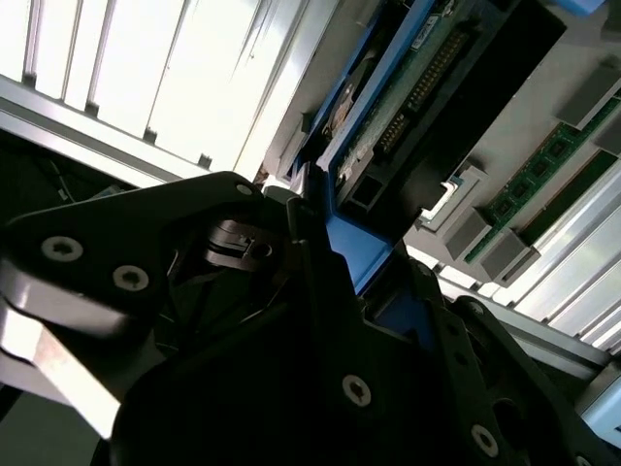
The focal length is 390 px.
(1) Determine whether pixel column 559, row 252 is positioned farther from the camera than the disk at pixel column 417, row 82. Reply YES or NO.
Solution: YES
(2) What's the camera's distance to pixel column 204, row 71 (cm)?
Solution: It's roughly 24.0 cm from the lens.
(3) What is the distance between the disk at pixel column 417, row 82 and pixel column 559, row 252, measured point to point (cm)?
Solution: 26.3 cm
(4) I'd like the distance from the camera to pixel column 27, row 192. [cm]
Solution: Pixel column 27, row 192 sits about 118.4 cm away.
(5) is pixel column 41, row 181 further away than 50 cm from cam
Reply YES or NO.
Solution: YES
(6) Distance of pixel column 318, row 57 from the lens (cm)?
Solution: Depth: 23.3 cm.
